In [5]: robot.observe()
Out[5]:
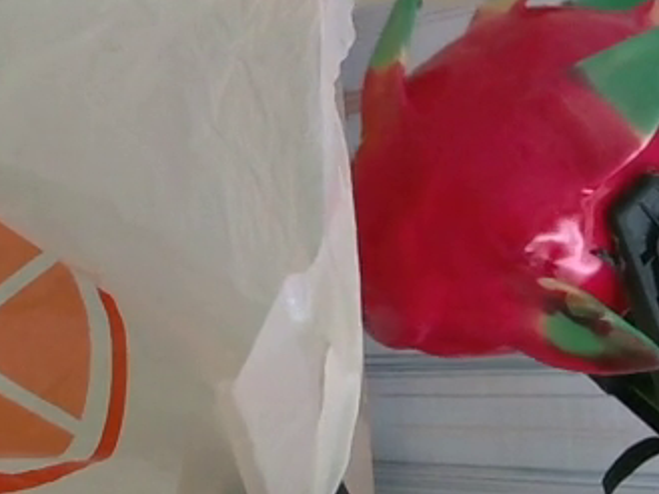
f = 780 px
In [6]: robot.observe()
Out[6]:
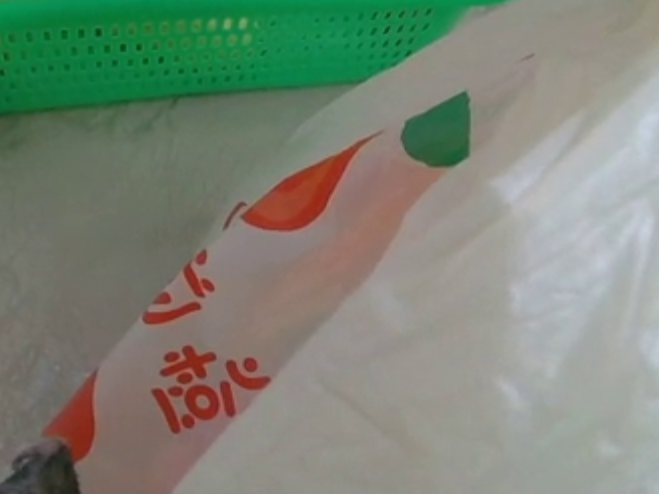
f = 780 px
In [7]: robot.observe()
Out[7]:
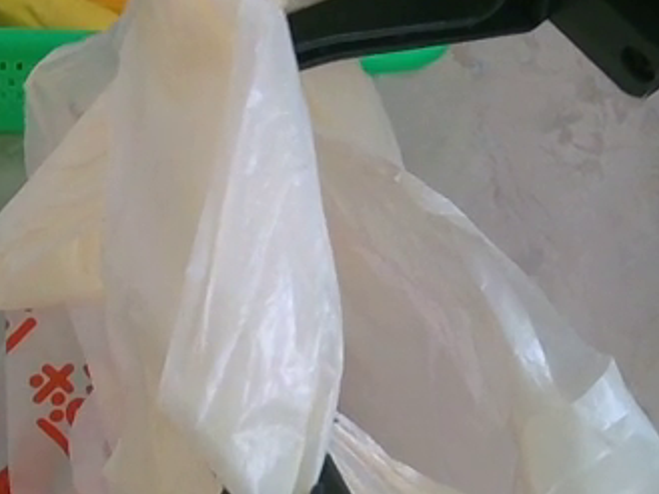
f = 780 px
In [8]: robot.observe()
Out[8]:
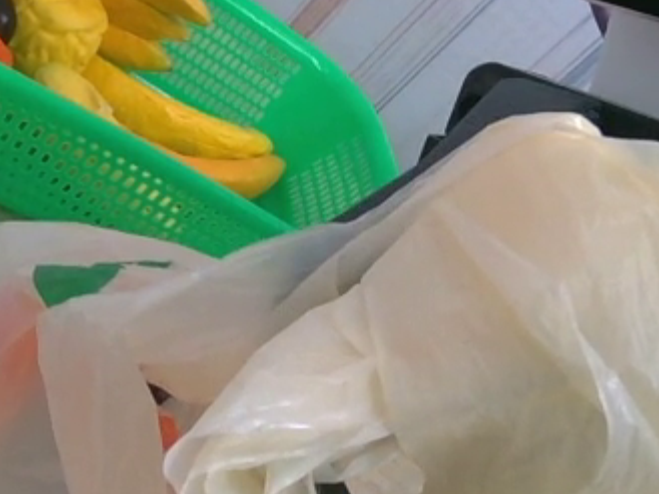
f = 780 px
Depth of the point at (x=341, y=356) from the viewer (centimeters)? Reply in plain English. The range from the camera to the point at (x=341, y=356) is 8.9 centimeters.
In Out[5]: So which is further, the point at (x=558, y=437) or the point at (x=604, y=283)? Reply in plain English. As for the point at (x=558, y=437) and the point at (x=604, y=283), the farther away is the point at (x=558, y=437).
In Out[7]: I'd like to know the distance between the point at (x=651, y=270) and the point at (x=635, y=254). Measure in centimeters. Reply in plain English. distance from the point at (x=651, y=270) to the point at (x=635, y=254) is roughly 1.3 centimeters
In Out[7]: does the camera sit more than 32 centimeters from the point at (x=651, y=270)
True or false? True
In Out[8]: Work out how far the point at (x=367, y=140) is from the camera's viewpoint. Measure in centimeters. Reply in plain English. The point at (x=367, y=140) lies at roughly 59.2 centimeters from the camera.
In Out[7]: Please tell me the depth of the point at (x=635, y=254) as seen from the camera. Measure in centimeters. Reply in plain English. The point at (x=635, y=254) has a depth from the camera of 50.2 centimeters.
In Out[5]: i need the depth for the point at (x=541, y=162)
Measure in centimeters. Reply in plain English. The z-distance from the camera to the point at (x=541, y=162) is 18.7 centimeters.
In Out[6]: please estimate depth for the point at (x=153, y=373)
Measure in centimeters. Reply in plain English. Measured from the camera, the point at (x=153, y=373) is 20.8 centimeters away.
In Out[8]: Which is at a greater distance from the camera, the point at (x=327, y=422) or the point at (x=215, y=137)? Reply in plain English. Comparing how far the point at (x=327, y=422) and the point at (x=215, y=137) are from the camera, the farther is the point at (x=215, y=137).
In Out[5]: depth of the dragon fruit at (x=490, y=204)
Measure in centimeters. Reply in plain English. The range from the camera to the dragon fruit at (x=490, y=204) is 19.0 centimeters.
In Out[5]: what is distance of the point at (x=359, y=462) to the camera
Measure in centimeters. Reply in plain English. The distance from the camera to the point at (x=359, y=462) is 80.0 centimeters.
